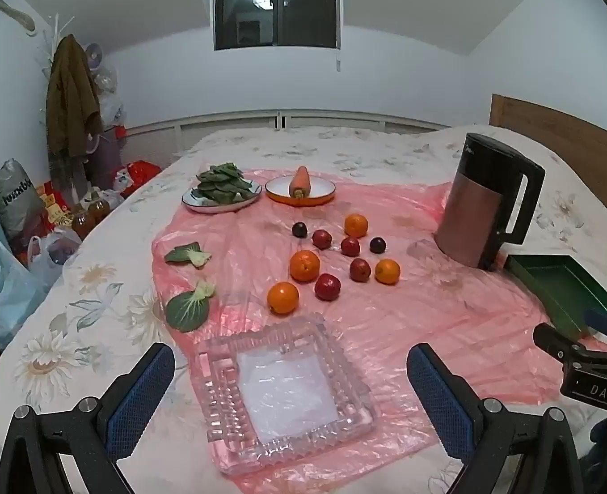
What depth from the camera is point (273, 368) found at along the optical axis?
0.268 metres

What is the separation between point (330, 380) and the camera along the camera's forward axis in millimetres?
252

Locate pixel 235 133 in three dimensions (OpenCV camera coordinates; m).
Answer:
(-0.349, -0.605, 1.336)

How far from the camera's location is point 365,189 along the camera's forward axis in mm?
688

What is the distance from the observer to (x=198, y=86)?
171.4 centimetres

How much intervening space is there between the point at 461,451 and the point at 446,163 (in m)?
1.205

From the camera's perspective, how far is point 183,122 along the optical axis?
6.075 ft

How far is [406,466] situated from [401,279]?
0.885ft

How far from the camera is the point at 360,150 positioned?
1.114 m

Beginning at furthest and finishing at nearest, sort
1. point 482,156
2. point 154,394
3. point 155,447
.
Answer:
point 482,156
point 155,447
point 154,394

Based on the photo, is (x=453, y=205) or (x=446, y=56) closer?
(x=453, y=205)

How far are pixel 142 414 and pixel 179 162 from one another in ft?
3.829

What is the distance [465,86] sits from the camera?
5.852 ft

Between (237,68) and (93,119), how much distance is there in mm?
1077

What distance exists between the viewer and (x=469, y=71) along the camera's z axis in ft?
5.588

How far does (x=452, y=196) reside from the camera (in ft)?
1.547

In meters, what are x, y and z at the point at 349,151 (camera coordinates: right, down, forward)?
(0.194, -0.400, 1.085)

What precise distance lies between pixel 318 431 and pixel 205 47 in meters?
2.265

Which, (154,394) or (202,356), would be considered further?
(202,356)

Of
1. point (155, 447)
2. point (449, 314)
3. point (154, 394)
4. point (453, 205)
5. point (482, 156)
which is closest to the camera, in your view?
point (154, 394)

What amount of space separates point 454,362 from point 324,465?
0.176m

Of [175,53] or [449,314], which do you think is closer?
[449,314]

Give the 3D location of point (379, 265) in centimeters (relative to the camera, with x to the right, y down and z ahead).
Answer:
(11.1, 2.6, 38.9)
